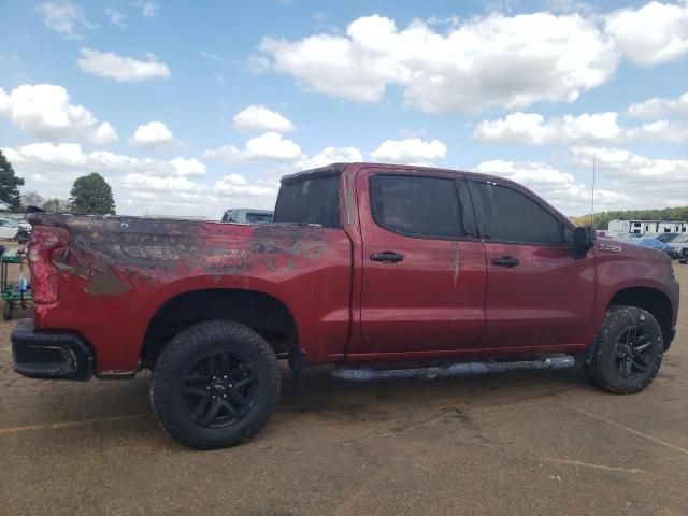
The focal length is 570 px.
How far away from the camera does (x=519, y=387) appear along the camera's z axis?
17.1 feet

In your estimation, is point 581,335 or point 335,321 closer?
point 335,321

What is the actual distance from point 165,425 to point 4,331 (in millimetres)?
4727

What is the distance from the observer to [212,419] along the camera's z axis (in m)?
3.54

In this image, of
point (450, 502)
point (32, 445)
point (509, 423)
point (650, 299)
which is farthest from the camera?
point (650, 299)

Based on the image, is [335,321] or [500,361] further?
[500,361]

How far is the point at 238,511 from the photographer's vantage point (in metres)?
2.82

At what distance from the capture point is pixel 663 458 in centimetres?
362

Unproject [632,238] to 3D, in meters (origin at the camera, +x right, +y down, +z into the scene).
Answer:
(18.23, -1.26, 35.78)

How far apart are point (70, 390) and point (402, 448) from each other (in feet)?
9.32

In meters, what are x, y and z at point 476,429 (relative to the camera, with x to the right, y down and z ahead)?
(0.95, 1.23, 4.06)

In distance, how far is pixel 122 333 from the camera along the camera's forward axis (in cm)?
334

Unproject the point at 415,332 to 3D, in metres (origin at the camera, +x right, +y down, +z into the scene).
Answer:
(0.51, 0.54, 4.06)

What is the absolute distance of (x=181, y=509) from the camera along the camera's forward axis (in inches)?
111

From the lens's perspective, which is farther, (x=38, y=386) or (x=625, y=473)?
(x=38, y=386)

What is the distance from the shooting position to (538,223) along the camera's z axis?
465 centimetres

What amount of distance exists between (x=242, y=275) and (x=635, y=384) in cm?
368

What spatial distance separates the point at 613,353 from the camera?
492cm

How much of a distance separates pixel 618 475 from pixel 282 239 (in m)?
2.48

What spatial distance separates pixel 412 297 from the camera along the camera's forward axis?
4023mm

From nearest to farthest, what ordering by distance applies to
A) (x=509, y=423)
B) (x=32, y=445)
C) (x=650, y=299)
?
(x=32, y=445), (x=509, y=423), (x=650, y=299)

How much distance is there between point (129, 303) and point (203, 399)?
0.75 metres

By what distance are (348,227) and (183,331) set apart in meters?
1.30
